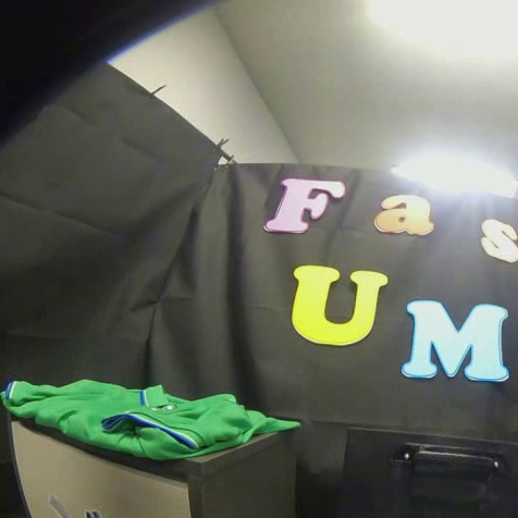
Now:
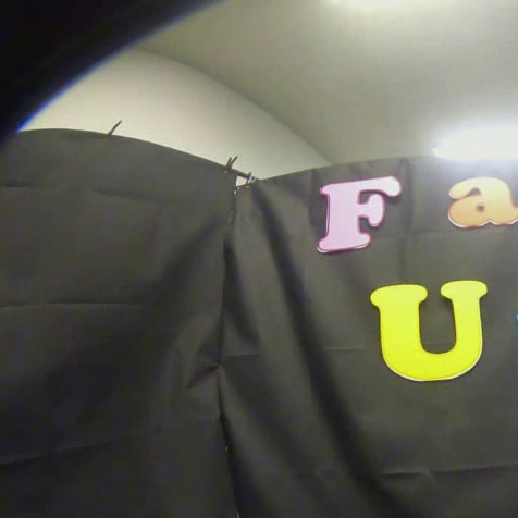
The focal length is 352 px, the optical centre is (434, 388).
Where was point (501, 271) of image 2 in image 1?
[403, 270]
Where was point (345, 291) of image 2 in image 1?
[276, 262]
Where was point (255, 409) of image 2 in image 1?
[179, 345]
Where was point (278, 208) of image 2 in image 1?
[244, 188]
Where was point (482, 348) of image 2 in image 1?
[372, 326]
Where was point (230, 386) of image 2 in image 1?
[161, 320]
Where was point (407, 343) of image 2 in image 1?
[313, 311]
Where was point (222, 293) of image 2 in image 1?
[181, 247]
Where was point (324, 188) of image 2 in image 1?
[285, 181]
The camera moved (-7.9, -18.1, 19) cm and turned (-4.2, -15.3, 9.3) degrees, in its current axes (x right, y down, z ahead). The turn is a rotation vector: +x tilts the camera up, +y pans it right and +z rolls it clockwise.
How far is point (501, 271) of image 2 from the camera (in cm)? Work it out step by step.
Match in image 1: (403, 270)
Lens distortion: too large to triangulate
Estimated depth ~ 93.7 cm
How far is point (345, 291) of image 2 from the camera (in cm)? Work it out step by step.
Match in image 1: (276, 262)
Lens distortion: too large to triangulate
Estimated depth ~ 91.0 cm
